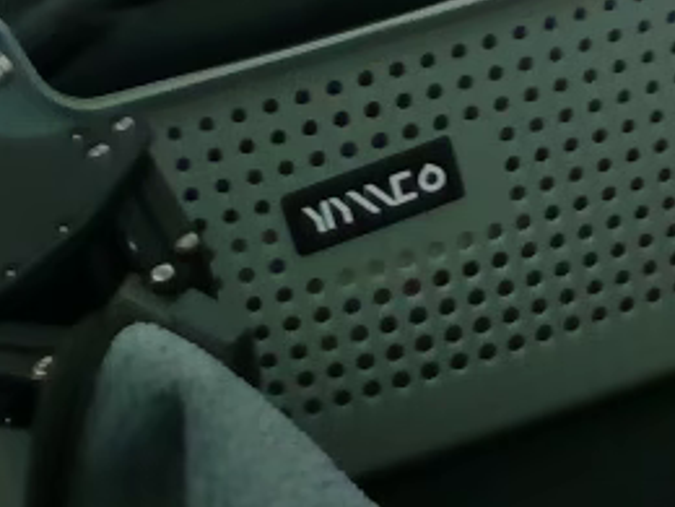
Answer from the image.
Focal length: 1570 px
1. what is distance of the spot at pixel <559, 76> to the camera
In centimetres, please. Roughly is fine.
49
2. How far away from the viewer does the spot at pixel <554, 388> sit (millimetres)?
533
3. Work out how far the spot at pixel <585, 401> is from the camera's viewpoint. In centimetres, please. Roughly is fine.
54
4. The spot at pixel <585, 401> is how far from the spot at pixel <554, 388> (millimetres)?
14
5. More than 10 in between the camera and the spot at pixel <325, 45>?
Yes
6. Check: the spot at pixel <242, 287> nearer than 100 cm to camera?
Yes
